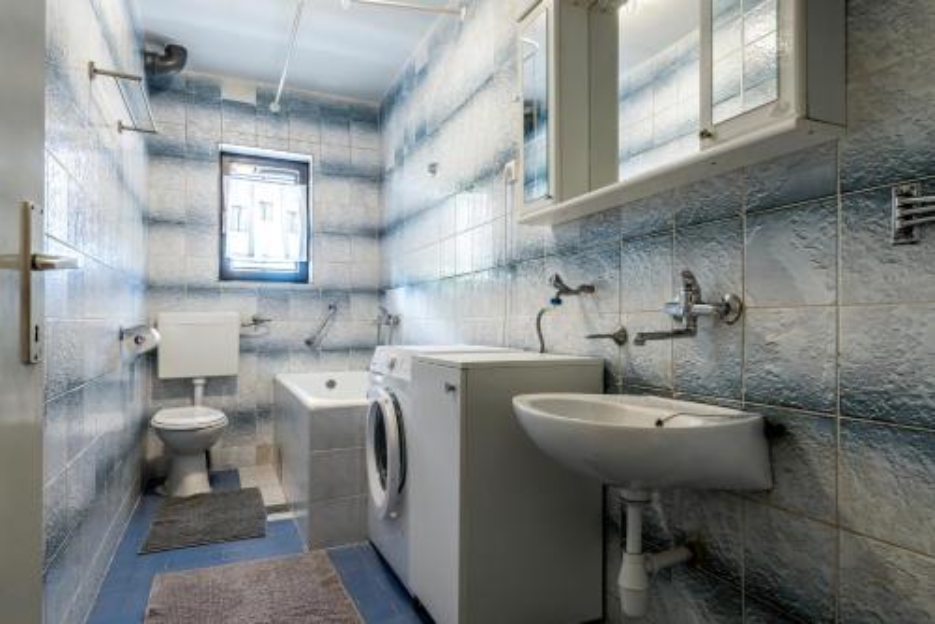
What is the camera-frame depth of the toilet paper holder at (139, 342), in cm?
270.1
